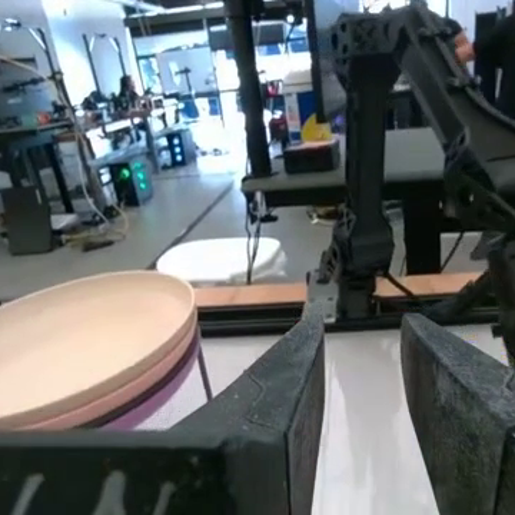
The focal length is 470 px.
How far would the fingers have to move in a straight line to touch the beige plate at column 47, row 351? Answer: 33.1 cm
